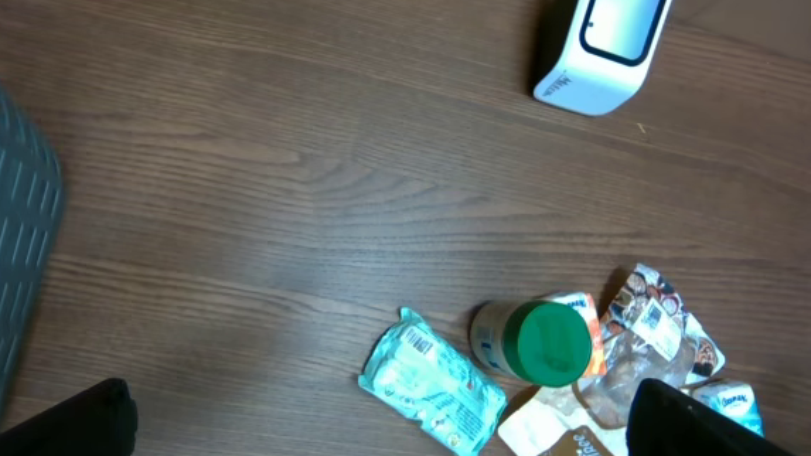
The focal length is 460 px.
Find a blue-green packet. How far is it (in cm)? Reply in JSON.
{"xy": [419, 375], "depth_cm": 39.0}
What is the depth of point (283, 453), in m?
0.383
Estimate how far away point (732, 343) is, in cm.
49.2
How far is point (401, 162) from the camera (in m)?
0.433
